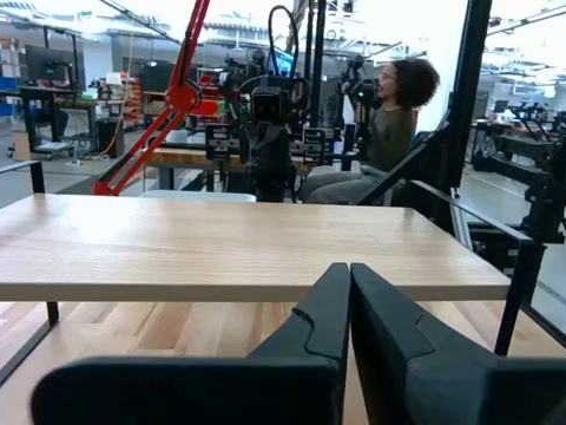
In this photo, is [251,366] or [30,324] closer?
[251,366]

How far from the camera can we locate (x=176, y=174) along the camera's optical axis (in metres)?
2.04

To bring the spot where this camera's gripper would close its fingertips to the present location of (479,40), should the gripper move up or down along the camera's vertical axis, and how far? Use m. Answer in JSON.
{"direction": "up", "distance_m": 0.337}

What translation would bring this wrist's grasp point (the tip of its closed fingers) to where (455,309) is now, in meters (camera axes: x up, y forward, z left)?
(-0.108, 0.374, -0.207)

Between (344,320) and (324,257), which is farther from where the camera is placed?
(324,257)

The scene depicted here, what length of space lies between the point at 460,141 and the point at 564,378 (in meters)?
0.79

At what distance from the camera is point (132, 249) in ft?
0.97

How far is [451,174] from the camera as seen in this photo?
2.469 ft

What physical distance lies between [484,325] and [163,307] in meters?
0.39

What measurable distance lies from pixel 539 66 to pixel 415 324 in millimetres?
4658

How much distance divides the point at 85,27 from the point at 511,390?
17.087 ft

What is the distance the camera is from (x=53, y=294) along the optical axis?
0.25m

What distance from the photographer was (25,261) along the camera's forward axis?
273 mm

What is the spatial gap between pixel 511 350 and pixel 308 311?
437 mm

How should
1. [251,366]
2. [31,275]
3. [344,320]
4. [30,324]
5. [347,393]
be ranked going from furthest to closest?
[30,324]
[347,393]
[31,275]
[344,320]
[251,366]

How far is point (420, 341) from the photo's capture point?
60 millimetres

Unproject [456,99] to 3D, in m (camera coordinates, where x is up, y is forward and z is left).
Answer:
(0.218, 0.708, -0.336)

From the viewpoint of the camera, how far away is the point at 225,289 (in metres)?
0.25

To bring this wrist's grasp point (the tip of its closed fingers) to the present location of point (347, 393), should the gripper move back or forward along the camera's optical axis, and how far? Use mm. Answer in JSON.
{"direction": "forward", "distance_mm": 235}

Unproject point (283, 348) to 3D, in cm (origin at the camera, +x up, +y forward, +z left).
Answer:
(-2.1, 6.0, 0.0)

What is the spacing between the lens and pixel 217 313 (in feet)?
1.51

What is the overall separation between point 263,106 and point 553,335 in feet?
1.70

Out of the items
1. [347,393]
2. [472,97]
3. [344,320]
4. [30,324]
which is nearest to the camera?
[344,320]

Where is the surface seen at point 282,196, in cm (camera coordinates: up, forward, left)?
(3.1, 76.6, -0.1)

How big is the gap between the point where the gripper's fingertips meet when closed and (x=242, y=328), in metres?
0.35

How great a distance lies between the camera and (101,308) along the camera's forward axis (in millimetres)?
468

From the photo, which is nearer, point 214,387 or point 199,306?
point 214,387
